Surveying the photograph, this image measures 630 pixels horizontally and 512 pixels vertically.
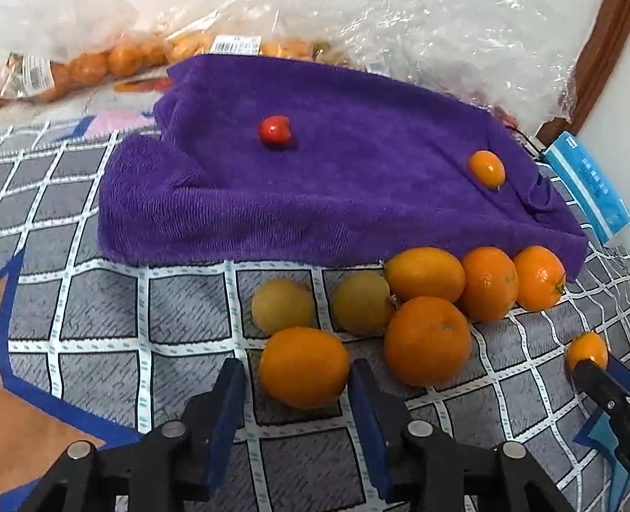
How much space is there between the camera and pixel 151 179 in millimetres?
121

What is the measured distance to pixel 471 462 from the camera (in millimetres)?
64

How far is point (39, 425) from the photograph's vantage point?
78 mm

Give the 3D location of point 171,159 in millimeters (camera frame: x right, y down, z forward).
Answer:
(-62, -44, 129)

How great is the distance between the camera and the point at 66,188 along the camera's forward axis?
6.12 inches

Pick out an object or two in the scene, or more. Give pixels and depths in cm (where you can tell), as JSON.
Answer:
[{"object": "clear plastic bags", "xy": [433, 9]}, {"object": "oranges", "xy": [428, 341], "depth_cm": 12.1}]

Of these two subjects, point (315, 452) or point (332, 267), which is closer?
point (315, 452)

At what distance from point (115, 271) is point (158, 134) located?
0.117 metres

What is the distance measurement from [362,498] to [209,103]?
0.809 feet

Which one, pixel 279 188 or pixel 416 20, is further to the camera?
pixel 416 20

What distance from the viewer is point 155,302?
130 mm

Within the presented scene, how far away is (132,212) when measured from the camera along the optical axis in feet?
0.393

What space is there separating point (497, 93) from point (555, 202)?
0.561 feet

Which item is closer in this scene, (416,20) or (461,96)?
(416,20)

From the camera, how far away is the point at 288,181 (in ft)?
0.637

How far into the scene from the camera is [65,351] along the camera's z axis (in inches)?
3.91

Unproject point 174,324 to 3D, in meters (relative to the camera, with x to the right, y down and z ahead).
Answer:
(-0.059, 0.028, 0.125)

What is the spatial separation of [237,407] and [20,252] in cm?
14.7
